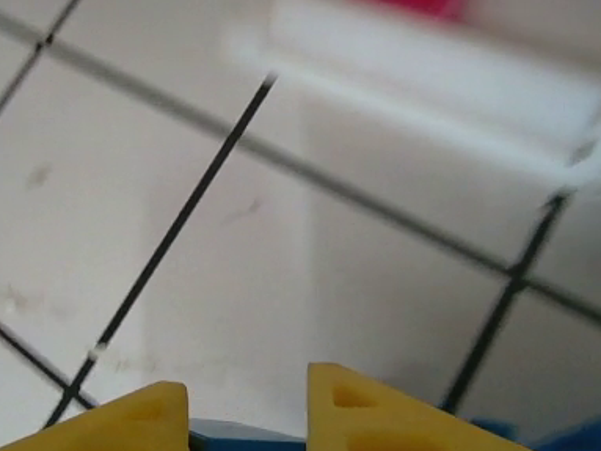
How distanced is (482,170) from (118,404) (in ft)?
0.473

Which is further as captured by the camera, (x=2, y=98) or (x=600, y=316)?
(x=2, y=98)

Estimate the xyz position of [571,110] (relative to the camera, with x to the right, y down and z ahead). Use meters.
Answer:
(0.063, -0.027, 0.151)

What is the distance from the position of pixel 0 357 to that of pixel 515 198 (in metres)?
0.175

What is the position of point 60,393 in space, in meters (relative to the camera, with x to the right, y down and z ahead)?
(-0.079, 0.055, 0.199)

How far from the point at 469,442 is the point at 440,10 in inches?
5.62

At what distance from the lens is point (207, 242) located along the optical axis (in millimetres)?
204

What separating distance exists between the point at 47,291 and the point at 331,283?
99 mm

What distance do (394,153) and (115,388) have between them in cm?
11.6

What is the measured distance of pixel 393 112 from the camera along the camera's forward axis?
0.174 meters

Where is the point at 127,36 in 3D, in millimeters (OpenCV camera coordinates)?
(-68, -75, 236)

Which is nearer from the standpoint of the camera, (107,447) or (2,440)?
(107,447)

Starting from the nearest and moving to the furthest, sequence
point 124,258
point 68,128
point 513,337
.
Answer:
1. point 513,337
2. point 124,258
3. point 68,128

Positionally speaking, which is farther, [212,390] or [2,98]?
[2,98]

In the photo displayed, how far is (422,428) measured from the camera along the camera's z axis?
7.5 centimetres

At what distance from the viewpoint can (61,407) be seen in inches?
7.78

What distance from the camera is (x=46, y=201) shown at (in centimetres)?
22.1

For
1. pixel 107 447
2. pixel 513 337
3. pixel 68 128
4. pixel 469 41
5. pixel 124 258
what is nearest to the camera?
pixel 107 447

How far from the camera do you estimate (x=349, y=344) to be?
187 mm

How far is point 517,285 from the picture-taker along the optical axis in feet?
0.599

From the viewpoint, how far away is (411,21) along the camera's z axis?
162mm

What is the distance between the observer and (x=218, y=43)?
8.93 inches

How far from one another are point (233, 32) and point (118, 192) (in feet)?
0.241
